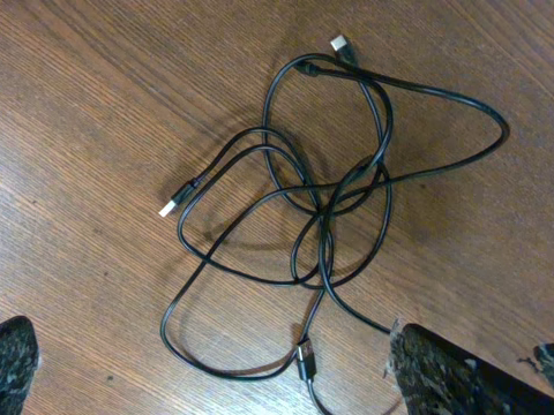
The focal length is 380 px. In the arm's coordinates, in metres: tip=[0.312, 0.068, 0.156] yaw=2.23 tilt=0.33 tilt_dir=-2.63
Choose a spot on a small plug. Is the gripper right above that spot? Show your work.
Small plug: pixel (305, 351)
Spot straight below the gripper: (210, 225)
Gap right in the image ≈ 0.072 m
Gap up in the image ≈ -0.095 m
Image right, in the arm's axes = (cos(yaw), sin(yaw)) = (cos(2.23), sin(2.23)) = (-0.612, 0.790)
Image up, in the arm's axes = (-sin(yaw), cos(yaw)) = (-0.790, -0.612)
Move = gap right * image right + gap up * image up = 0.072 * (-0.612, 0.790) + (-0.095) * (-0.790, -0.612) = (0.031, 0.115) m
New position = tip + move = (0.312, 0.068) + (0.031, 0.115) = (0.343, 0.183) m
Length of the move = sqrt(0.031^2 + 0.115^2) = 0.119 m
Lined up (within 0.02 m)? 0.119 >= 0.02, so no
